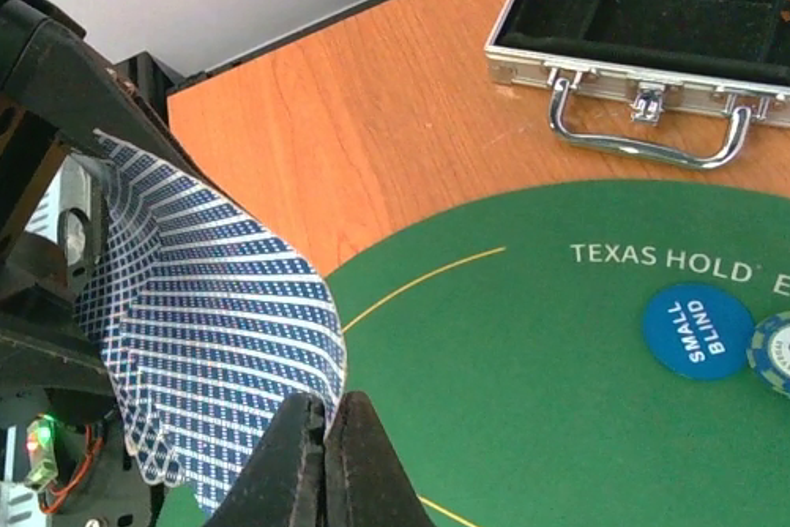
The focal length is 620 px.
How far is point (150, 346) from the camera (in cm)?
13.9
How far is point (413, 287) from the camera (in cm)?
37.0
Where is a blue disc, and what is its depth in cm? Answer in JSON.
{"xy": [697, 328], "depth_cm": 30.2}
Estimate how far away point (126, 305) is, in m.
0.15
